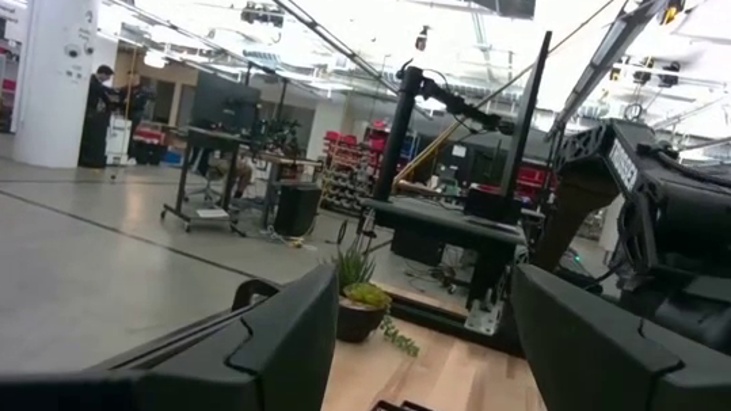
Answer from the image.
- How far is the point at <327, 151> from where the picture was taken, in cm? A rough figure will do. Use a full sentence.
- The distance between the lens and the point at <327, 151> is 453 cm.
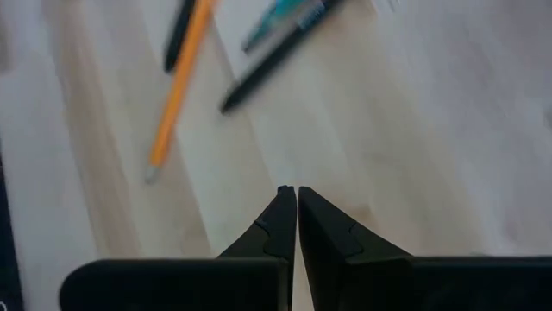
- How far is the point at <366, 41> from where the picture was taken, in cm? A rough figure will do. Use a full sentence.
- The distance between the lens and the point at <366, 41> is 15 cm.
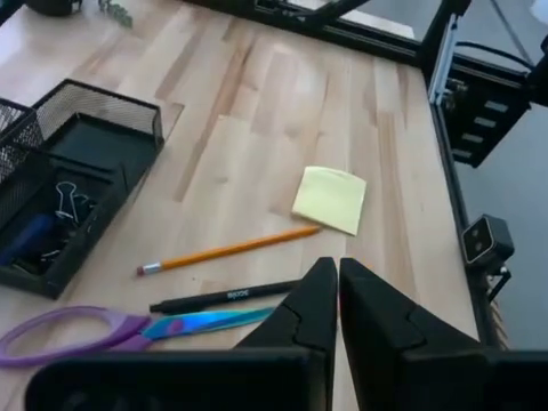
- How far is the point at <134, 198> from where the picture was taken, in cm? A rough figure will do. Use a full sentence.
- The distance between the lens and the point at <134, 198> is 38 cm.
